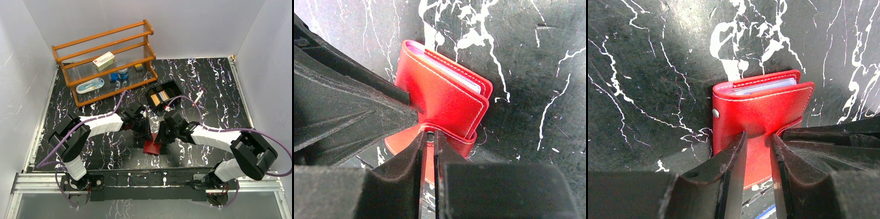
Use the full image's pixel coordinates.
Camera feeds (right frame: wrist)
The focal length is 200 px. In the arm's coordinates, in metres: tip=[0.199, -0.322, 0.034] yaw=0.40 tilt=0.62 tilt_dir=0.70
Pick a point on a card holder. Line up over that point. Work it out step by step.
Card holder: at (761, 107)
Going straight down, the gripper lands at: (754, 132)
Gap right in the picture ≈ 0.005 m
Gap up in the picture ≈ 0.023 m
Picture right, in the arm's axes = (cos(yaw), sin(yaw)) = (cos(0.40), sin(0.40)) = (0.921, 0.389)
Picture up, in the arm's axes = (-sin(yaw), cos(yaw)) = (-0.389, 0.921)
Move = gap right × picture right + gap up × picture up = 0.005 × (0.921, 0.389) + 0.023 × (-0.389, 0.921) = (-0.004, 0.023) m
New position = tip + move = (0.199, -0.322) + (-0.004, 0.023) = (0.195, -0.299) m
Length of the move = √((-0.004)² + 0.023²) = 0.023 m
Lined up already (within 0.02 m)? 0.023 ≥ 0.02, so no
